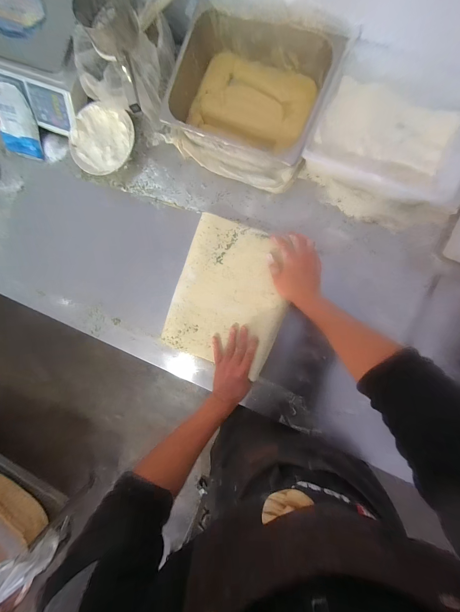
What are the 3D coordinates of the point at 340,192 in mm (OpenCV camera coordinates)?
(260, -268, 558)

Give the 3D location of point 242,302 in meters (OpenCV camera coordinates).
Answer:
(0.030, -0.008, 0.571)

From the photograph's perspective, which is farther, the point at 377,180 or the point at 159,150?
the point at 159,150

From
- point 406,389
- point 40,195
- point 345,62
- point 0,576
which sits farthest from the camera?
point 0,576

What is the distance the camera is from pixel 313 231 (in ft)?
1.937

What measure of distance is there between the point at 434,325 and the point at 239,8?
0.837 metres

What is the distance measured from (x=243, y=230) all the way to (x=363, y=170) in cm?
29.5

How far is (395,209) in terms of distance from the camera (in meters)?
0.526

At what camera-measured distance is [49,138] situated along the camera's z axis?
0.671 meters

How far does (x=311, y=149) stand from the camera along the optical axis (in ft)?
1.734

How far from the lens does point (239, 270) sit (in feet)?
1.856

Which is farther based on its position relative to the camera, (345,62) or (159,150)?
(159,150)

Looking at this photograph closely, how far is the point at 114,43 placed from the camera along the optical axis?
1.607 feet

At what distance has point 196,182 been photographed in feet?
2.038

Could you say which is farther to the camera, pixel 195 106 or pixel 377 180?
pixel 195 106

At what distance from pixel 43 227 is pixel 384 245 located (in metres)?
0.949

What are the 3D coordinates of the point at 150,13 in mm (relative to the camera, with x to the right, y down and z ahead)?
(-165, -613, 495)

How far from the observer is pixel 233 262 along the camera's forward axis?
1.861ft

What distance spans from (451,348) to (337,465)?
1.419 feet

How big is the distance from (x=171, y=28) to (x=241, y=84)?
7.15 inches

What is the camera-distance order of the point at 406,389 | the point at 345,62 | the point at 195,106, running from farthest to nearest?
1. the point at 195,106
2. the point at 345,62
3. the point at 406,389

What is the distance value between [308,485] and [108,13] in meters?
0.931

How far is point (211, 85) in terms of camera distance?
23.17 inches
